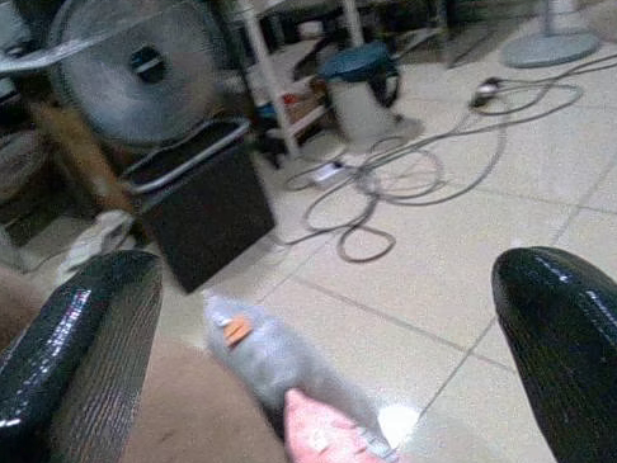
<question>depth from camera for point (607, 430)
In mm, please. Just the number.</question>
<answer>71</answer>
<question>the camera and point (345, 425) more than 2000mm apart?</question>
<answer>no</answer>
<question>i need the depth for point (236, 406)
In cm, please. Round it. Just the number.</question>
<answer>66</answer>
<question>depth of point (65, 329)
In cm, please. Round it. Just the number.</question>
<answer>7</answer>
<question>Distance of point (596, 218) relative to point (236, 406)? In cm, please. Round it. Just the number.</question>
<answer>100</answer>
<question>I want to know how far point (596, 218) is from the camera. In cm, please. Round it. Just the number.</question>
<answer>124</answer>
